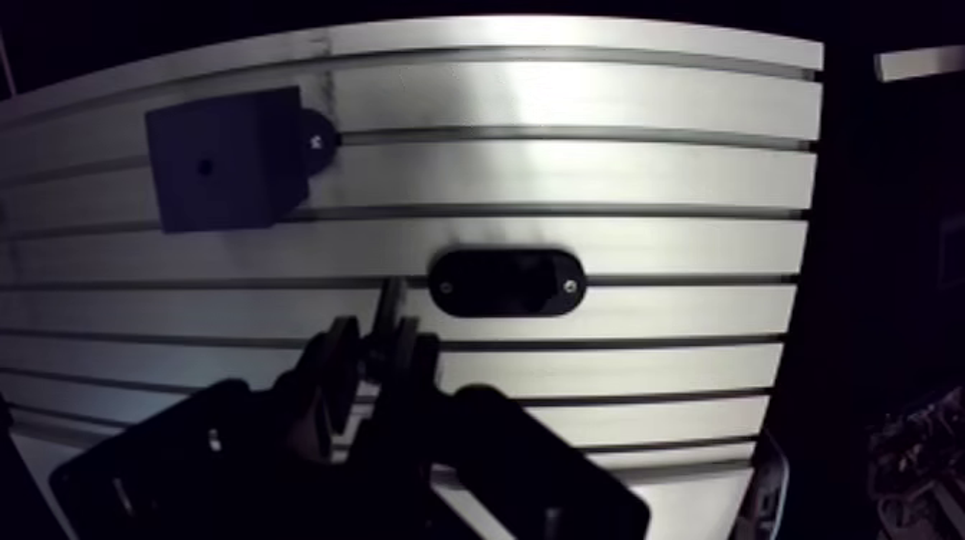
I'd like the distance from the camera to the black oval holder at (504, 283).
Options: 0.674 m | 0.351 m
0.351 m
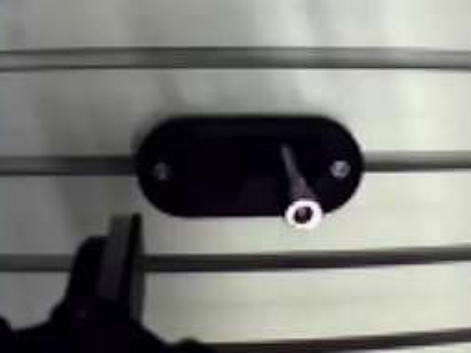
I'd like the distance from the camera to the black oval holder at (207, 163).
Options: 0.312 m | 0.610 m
0.312 m
